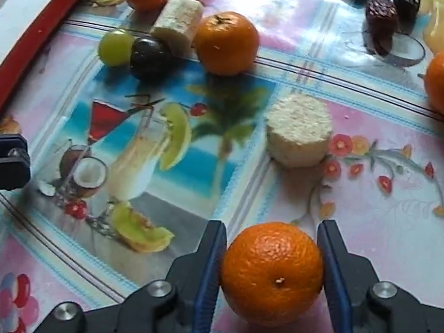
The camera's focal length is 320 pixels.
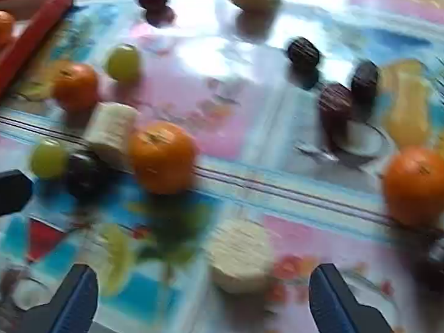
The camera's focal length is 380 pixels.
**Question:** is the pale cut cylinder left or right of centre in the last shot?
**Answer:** left

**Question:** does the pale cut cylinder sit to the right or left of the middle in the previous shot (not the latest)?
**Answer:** right

